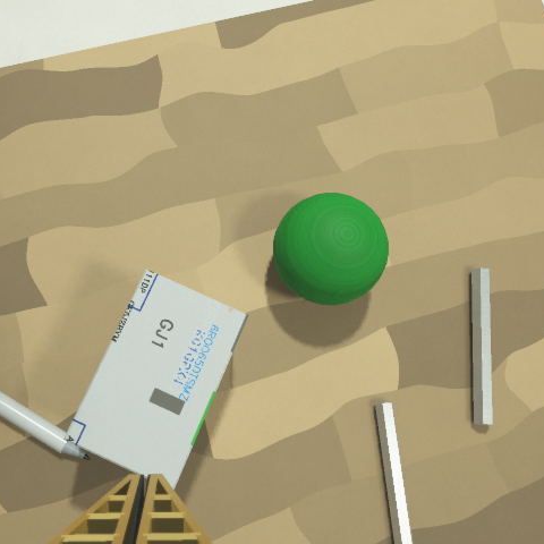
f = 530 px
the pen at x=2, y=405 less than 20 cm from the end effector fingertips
Yep.
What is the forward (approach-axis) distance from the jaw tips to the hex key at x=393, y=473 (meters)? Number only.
0.138
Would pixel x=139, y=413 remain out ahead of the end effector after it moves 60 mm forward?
Yep.
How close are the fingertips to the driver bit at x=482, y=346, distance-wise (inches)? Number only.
9.2
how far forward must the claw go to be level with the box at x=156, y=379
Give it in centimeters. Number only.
10.5
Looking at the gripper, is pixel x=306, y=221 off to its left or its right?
right
